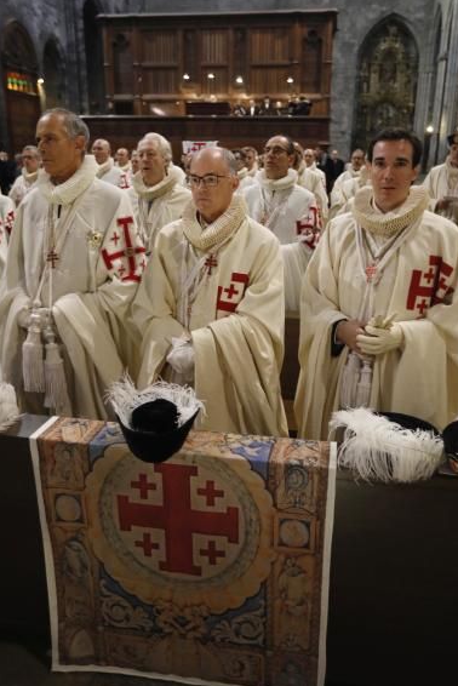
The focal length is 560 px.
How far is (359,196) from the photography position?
8.98 feet

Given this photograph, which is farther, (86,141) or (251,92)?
(251,92)

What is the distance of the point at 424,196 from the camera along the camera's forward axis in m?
2.64

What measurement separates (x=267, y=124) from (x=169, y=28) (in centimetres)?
681

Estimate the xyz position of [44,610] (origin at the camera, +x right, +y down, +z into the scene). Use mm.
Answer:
(-703, 1016, 2187)

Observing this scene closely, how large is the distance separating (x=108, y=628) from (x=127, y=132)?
48.4 ft

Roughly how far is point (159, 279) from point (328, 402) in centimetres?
110

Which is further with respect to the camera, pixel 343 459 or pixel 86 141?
pixel 86 141

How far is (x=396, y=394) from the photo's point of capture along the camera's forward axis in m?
2.67

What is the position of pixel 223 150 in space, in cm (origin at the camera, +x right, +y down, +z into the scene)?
(-3, -92, 266)

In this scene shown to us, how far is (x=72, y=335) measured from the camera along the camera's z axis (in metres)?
2.99

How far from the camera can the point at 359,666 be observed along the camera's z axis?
1.98 meters

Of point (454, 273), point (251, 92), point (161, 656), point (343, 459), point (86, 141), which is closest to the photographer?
point (343, 459)

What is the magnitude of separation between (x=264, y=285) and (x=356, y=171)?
937 cm

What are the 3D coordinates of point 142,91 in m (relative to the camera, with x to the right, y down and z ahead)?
(-2.97, -8.64, 18.97)

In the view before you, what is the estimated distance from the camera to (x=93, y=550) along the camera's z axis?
2.04 metres

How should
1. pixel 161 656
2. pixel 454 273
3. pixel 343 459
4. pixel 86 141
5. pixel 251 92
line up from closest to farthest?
pixel 343 459
pixel 161 656
pixel 454 273
pixel 86 141
pixel 251 92

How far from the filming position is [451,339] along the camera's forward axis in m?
2.66

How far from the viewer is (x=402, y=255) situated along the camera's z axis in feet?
8.65

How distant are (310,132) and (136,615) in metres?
14.1

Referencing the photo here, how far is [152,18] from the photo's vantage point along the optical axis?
18.0 metres

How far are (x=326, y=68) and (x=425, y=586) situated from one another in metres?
18.3
